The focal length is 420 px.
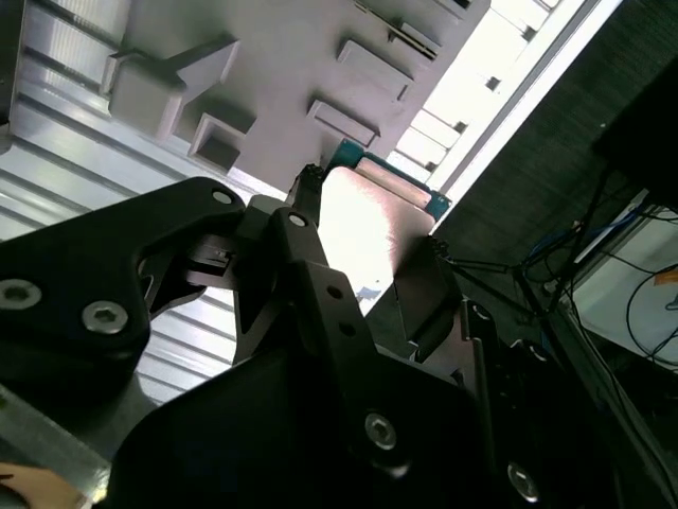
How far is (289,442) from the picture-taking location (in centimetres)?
6.3

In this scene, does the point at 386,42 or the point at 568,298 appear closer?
the point at 386,42

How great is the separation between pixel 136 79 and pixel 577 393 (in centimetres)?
20.5

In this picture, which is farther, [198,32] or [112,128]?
[112,128]

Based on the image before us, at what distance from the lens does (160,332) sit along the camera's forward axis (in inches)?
18.77

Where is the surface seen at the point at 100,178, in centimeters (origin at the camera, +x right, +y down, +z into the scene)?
(-21.3, -6.6, 37.5)

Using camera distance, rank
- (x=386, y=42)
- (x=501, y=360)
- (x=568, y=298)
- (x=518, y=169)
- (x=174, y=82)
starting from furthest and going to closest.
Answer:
1. (x=518, y=169)
2. (x=568, y=298)
3. (x=386, y=42)
4. (x=174, y=82)
5. (x=501, y=360)

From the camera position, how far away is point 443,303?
0.126 m

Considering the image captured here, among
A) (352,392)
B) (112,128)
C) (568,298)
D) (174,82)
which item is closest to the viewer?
(352,392)

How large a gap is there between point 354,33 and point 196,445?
306 mm

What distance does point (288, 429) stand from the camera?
65 millimetres

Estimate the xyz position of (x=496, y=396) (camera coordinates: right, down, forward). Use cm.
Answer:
(3.1, 2.8, 8.2)

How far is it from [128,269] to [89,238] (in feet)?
0.033

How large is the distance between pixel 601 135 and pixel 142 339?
137.7cm

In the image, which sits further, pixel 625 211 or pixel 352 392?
pixel 625 211

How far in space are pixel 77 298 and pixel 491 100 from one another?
1.092ft

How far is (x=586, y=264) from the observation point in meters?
1.227

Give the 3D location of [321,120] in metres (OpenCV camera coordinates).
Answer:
(-0.012, -0.101, 0.322)

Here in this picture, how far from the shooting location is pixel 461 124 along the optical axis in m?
0.339

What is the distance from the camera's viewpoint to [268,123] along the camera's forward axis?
0.337m

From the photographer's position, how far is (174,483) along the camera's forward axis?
5.1 cm

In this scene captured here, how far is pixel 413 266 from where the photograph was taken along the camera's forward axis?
15.0 cm

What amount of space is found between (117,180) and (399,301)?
12.80 inches
